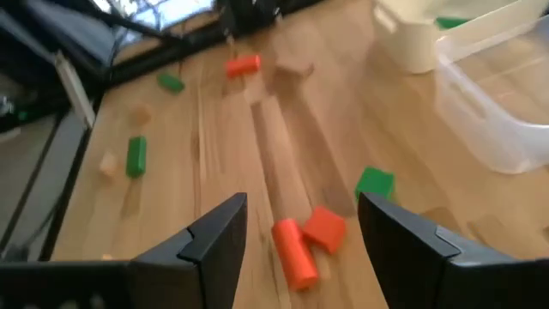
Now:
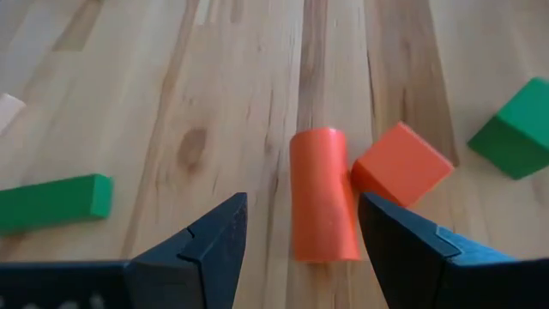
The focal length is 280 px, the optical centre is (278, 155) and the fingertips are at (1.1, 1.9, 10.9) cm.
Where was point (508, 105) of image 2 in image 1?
[360, 183]
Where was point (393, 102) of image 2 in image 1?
[319, 198]
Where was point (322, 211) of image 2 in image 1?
[294, 260]
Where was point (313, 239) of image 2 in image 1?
[294, 275]
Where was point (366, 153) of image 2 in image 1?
[306, 226]
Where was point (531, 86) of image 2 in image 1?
[368, 171]
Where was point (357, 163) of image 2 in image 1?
[304, 232]
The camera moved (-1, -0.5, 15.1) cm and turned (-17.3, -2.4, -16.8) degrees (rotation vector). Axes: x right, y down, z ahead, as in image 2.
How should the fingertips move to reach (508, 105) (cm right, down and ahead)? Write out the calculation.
Match in image 1: (360, 183)
Lens distortion: small
Corrected for the turn = (360, 183) rotated by (17.3, 2.4, 16.8) degrees = (374, 124)
Parallax in x = 374 - 508 = -134 px
Pixels from centre = 374 - 278 = 96 px
Depth = (focal length · move right - pixels from centre · move ahead) / parallax = (280 · (-1) - 96 · 15.1) / (-134) = (-280 - 1449.6) / (-134) = -1729.6 / (-134) = 12.9 cm
Right of the camera = (x - centre x) · depth / focal length = (508 - 278) · 12.9 / 280 = 10.6 cm
Down from the camera = (y - centre y) · depth / focal length = (105 - 155) · 12.9 / 280 = -2.3 cm
From the fingertips = (right, down, depth) - fingertips = (10.6, -2.3, 12.9) - (1.1, 1.9, 10.9) = (9.5, -4.2, 2.0) cm
Between the fingers? no
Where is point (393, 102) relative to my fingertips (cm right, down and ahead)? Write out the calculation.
Match in image 1: (319, 198)
Lens distortion: small
Corrected for the turn = (319, 198) rotated by (17.3, 2.4, 16.8) degrees = (329, 126)
Parallax in x = 329 - 393 = -64 px
Pixels from centre = 329 - 278 = 51 px
Depth = (focal length · move right - pixels from centre · move ahead) / parallax = (280 · (-1) - 51 · 15.1) / (-64) = (-280 - 770.1) / (-64) = -1050.1 / (-64) = 16.4 cm
Right of the camera = (x - centre x) · depth / focal length = (393 - 278) · 16.4 / 280 = 6.7 cm
Down from the camera = (y - centre y) · depth / focal length = (102 - 155) · 16.4 / 280 = -3.1 cm
From the fingertips = (right, down, depth) - fingertips = (6.7, -3.1, 16.4) - (1.1, 1.9, 10.9) = (5.6, -5.0, 5.5) cm
Between the fingers? no
